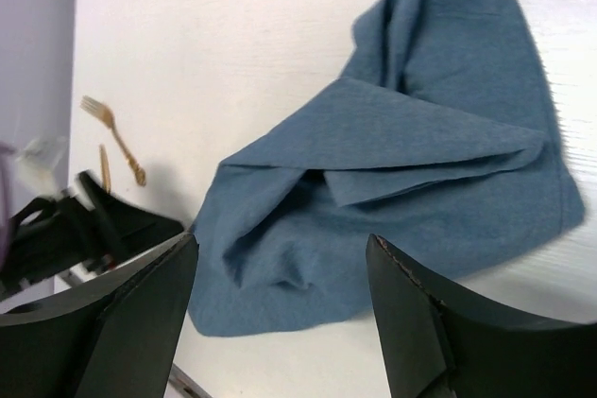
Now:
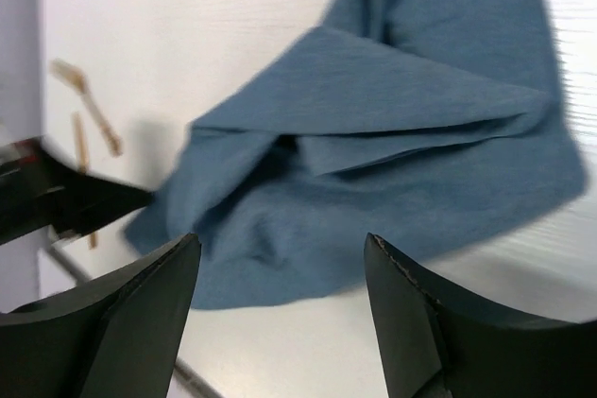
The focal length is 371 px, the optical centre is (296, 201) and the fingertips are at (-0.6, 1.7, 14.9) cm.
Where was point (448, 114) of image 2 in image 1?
[458, 150]
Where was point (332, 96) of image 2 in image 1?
[355, 137]
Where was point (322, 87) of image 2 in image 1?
[346, 128]
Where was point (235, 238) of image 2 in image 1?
[265, 265]
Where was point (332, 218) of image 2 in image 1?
[355, 246]
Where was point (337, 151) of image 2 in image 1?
[359, 184]
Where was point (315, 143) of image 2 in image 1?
[339, 177]
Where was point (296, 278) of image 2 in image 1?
[319, 302]
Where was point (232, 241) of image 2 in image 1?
[262, 267]
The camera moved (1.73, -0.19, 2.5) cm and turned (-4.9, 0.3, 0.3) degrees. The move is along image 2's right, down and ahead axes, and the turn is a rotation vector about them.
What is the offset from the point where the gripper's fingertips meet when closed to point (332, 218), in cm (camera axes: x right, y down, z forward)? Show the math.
Same point in image 1: (355, 246)
Lens distortion: small
With the camera's turn undone = (355, 246) rotated by (4.9, -0.3, -0.3) degrees = (353, 214)
Parallax in x = 353 - 332 = 21 px
Pixels from centre = 353 - 296 = 57 px
Depth = (focal length * move right - pixels from centre * move ahead) / parallax = (371 * 1.73 - 57 * 2.5) / 21 = (641.83 - 142.5) / 21 = 499.33 / 21 = 23.8 cm
Right of the camera = (x - centre x) * depth / focal length = (332 - 296) * 23.8 / 371 = 2.3 cm
Down from the camera = (y - centre y) * depth / focal length = (218 - 201) * 23.8 / 371 = 1.1 cm
From the fingertips = (right, down, depth) - fingertips = (2.3, 1.1, 23.8) - (-0.6, 1.7, 14.9) = (2.9, -0.6, 8.9) cm
Between the fingers? no
